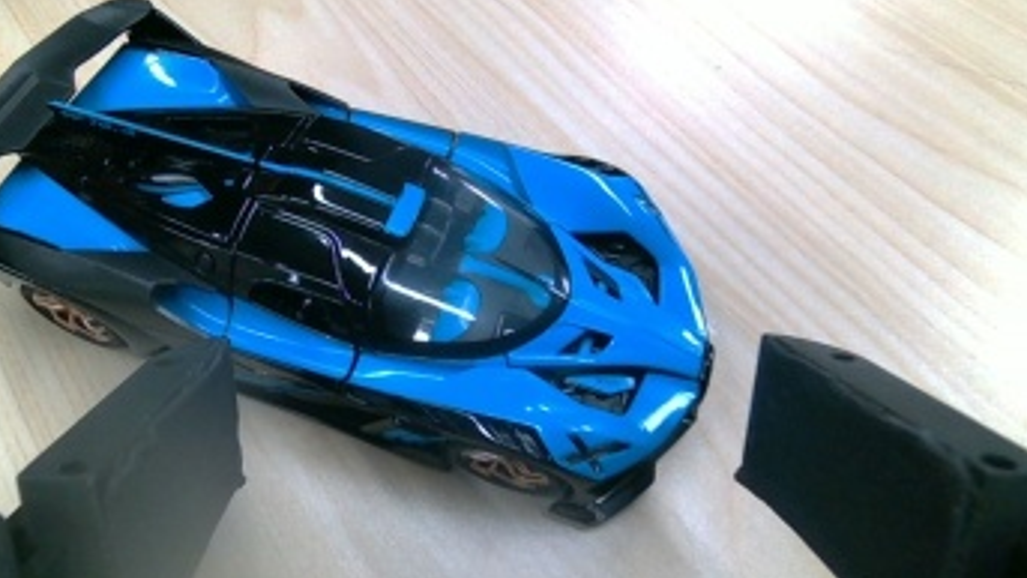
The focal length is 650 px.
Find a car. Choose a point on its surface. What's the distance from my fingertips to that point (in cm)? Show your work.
Where the fingertips would meet: at (484, 369), depth ≈ 11.2 cm
Car: at (441, 280), depth ≈ 11.3 cm
Ahead = object depth − fingertip depth = 11.3 − 11.2 = 0.1 cm
Right of the fingertips ≈ -0.7 cm
Down from the fingertips ≈ -1.6 cm
Distance = √(ahead² + right² + down²) = √(0.1² + (-0.7)² + (-1.6)²) = 1.7 cm
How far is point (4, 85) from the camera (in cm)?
12.7
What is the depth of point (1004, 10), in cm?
20.2
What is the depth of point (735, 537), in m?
0.12
